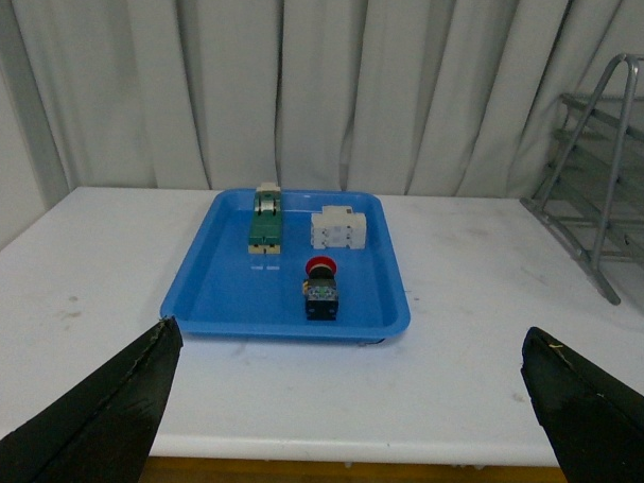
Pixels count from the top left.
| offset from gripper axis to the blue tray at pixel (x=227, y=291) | left by 10.5 centimeters and down by 25.0 centimeters |
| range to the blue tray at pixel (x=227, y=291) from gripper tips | 43.3 centimeters |
